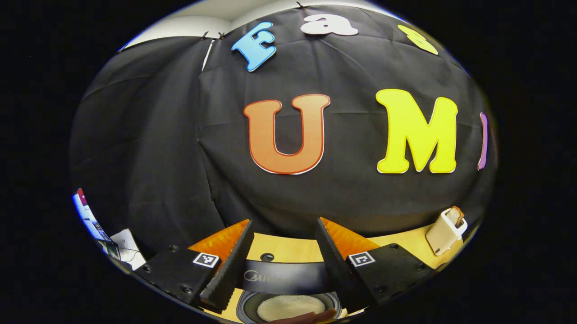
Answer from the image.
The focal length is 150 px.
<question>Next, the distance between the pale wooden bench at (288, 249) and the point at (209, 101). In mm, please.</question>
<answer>816 millimeters</answer>
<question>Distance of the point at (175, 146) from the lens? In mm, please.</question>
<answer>490 millimeters</answer>
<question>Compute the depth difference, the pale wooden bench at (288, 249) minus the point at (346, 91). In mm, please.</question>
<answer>127 millimeters</answer>
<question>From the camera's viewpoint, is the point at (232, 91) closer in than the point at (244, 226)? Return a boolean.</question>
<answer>False</answer>
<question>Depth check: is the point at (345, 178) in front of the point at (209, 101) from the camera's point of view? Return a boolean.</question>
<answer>True</answer>
